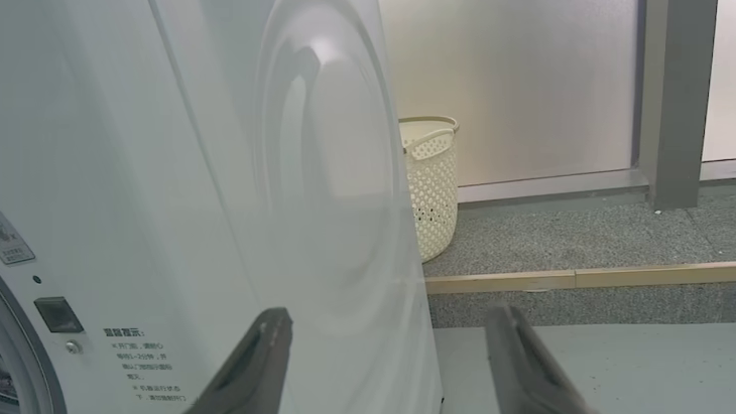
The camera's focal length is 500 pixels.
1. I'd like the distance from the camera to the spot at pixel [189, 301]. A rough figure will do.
9 inches.
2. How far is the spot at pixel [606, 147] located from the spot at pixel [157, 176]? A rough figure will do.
44 inches.
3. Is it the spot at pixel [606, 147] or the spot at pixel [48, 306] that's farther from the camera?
The spot at pixel [606, 147].
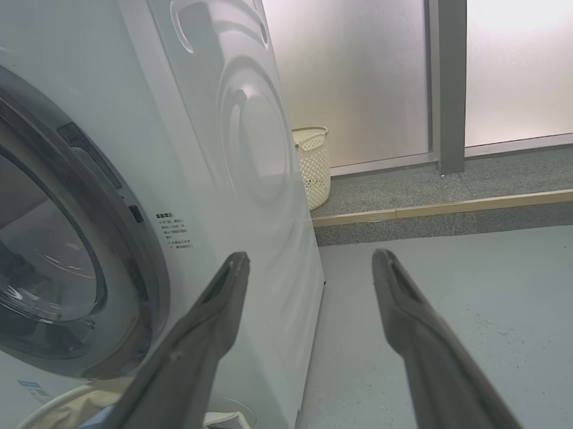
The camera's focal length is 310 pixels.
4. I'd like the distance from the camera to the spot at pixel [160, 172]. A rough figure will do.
13 inches.
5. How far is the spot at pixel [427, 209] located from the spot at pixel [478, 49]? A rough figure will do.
23 inches.
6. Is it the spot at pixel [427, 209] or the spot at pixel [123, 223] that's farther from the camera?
The spot at pixel [427, 209].
